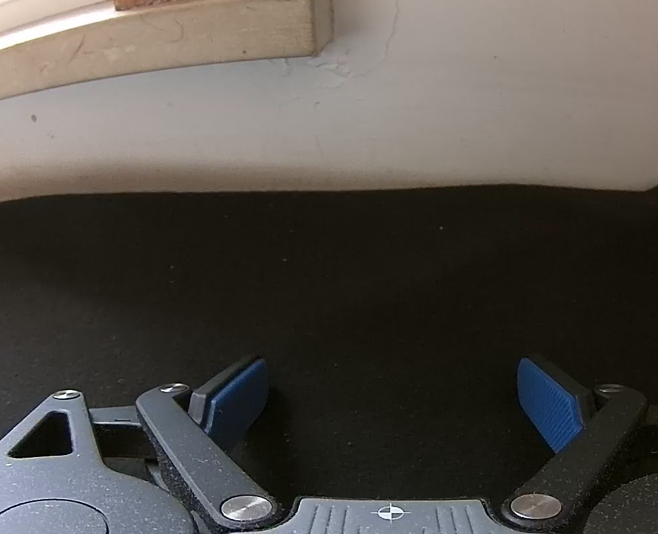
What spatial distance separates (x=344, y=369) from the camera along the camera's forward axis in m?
0.160

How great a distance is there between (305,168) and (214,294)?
0.301 feet

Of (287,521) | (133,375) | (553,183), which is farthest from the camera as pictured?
(553,183)

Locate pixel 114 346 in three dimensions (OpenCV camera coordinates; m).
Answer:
(-0.085, 0.032, 0.180)

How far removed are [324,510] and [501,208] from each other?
18.7cm

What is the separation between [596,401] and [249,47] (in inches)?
6.83

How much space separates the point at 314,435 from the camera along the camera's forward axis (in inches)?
5.20

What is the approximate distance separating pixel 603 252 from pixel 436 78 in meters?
0.111

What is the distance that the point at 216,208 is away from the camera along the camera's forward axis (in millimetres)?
241

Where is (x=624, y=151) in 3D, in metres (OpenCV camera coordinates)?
(0.155, -0.060, 0.219)

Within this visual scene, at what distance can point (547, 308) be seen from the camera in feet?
0.568

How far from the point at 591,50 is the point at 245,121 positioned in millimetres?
177

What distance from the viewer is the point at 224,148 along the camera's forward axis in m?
0.254

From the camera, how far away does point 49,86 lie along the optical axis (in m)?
0.202

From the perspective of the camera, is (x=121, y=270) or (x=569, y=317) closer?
(x=569, y=317)

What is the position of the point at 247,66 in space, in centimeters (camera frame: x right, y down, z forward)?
(-4.2, -9.7, 22.4)

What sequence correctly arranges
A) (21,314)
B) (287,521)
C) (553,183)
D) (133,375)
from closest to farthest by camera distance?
1. (287,521)
2. (133,375)
3. (21,314)
4. (553,183)

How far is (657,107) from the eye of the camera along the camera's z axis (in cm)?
20.1

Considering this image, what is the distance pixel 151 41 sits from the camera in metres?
0.184

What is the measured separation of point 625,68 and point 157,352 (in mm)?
245

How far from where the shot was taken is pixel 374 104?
0.747 feet

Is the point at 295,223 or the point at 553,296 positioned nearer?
the point at 553,296

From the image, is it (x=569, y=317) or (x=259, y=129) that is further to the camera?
(x=259, y=129)
